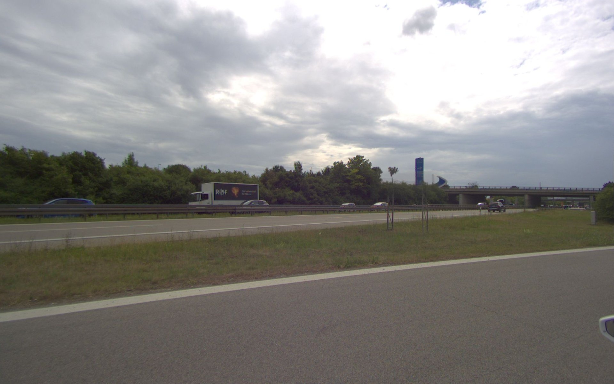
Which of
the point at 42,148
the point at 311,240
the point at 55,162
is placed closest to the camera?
the point at 311,240

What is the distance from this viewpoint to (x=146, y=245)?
27.5 ft

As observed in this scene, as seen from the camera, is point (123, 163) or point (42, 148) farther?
point (123, 163)

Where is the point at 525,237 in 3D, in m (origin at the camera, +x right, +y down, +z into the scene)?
(8.20, 1.57, 11.92)

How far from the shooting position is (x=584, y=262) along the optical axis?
287 inches

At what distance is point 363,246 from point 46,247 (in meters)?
7.93

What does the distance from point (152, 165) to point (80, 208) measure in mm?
30362

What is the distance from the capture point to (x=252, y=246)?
9.40 m

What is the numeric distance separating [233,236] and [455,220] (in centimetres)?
1880

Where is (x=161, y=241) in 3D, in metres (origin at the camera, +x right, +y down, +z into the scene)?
(-4.19, 1.29, 8.91)

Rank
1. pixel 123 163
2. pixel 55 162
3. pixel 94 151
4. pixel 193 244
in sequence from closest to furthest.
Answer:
pixel 193 244 → pixel 55 162 → pixel 94 151 → pixel 123 163

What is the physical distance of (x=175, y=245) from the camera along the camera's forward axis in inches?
342

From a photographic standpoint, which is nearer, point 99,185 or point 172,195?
point 99,185

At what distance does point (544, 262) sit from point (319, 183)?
5779 centimetres

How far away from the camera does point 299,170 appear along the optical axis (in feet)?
204

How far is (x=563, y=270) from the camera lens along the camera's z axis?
646 centimetres

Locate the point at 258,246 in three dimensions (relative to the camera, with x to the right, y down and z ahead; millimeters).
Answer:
(-1521, 1495, 9451)

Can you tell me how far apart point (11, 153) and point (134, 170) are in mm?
12216

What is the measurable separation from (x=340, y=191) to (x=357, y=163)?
37.1 feet

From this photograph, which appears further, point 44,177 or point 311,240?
point 44,177

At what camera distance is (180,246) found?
870 cm

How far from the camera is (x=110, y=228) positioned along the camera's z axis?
12.9m

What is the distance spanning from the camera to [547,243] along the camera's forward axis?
10076 millimetres
